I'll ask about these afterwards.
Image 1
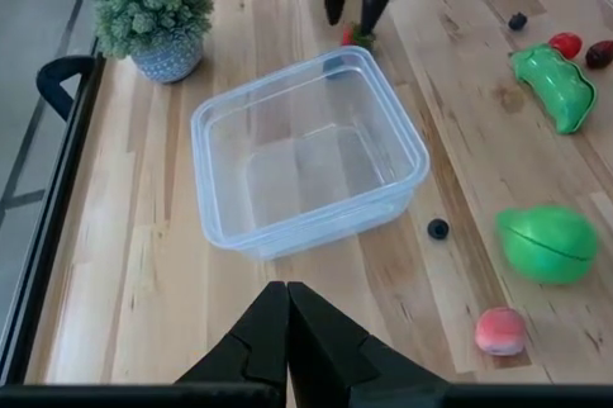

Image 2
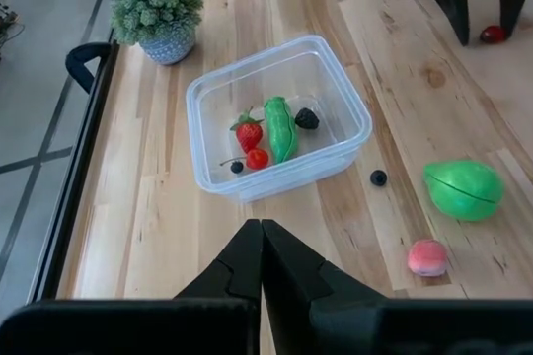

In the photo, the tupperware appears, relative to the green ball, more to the left.
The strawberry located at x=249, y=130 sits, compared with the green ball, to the left in the photo.
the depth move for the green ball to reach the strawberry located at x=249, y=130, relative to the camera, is farther
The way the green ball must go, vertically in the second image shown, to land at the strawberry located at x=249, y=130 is up.
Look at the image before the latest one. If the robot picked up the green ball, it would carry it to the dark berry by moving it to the left in the frame.
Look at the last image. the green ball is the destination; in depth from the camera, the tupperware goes closer
